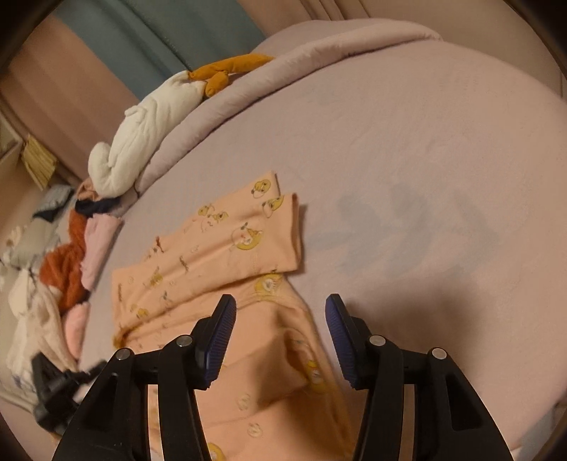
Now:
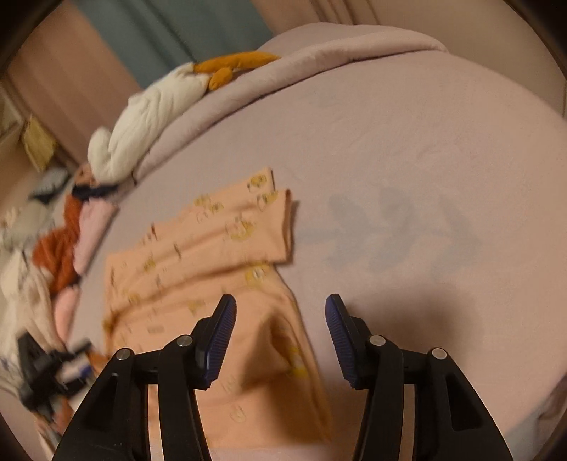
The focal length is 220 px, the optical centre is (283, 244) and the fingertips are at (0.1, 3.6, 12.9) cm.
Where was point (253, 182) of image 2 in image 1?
[257, 188]
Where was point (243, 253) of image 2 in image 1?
[252, 263]
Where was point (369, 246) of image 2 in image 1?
[383, 248]
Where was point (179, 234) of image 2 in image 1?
[184, 246]
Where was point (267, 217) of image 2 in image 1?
[274, 224]
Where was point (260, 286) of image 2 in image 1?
[271, 297]
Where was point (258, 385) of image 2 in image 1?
[276, 401]
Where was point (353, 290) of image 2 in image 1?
[368, 295]
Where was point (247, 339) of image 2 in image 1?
[260, 353]
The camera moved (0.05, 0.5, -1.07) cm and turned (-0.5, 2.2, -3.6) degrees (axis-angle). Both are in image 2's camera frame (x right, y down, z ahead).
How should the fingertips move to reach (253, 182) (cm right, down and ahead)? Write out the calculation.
Same point in image 1: (257, 188)
Lens distortion: small
Corrected for the turn = (257, 188) rotated by (0.5, -2.2, 3.6) degrees = (252, 184)
Shift in y = 184 - 182 = 2 px, too small to triangulate
Estimated depth ≈ 26.4 cm
Right of the camera ≈ -3.7 cm
Down from the camera ≈ -7.7 cm
Offset = (right, down, depth) - fingertips = (-3.7, -7.7, 26.4) - (0.1, 3.6, 12.9) = (-3.8, -11.3, 13.5) cm
Between the fingers? no
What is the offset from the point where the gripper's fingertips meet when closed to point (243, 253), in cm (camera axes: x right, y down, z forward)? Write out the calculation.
Same point in image 1: (252, 263)
Lens distortion: small
Corrected for the turn = (252, 263) rotated by (0.5, -2.2, 3.6) degrees = (242, 259)
Shift in y = 259 - 253 = 6 px, too small to triangulate
Estimated depth ≈ 19.4 cm
Right of the camera = (x - centre x) · depth / focal length = (243 - 283) · 19.4 / 220 = -3.5 cm
Down from the camera = (y - centre y) · depth / focal length = (253 - 244) · 19.4 / 220 = 0.8 cm
Offset = (right, down, depth) - fingertips = (-3.5, 0.8, 19.4) - (0.1, 3.6, 12.9) = (-3.6, -2.8, 6.5) cm
Between the fingers? no
